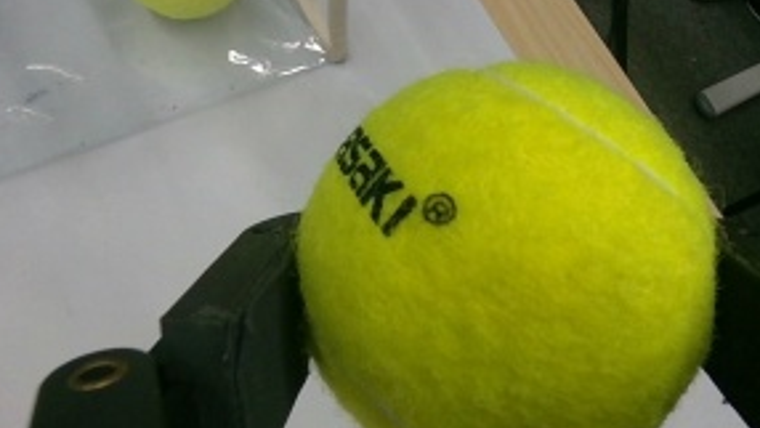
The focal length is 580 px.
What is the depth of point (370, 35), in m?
0.368
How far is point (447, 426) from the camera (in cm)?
7.3
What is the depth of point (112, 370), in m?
0.066
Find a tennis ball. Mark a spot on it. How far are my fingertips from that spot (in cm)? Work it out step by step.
Where the fingertips would meet: at (496, 251), depth ≈ 11.2 cm
Tennis ball: at (508, 248), depth ≈ 6.9 cm
Forward = object depth - fingertip depth = 6.9 - 11.2 = -4.3 cm
Right of the fingertips ≈ -0.2 cm
Down from the fingertips ≈ -0.3 cm
Total distance = √(forward² + right² + down²) = √((-4.3)² + (-0.2)² + (-0.3)²) = 4.3 cm
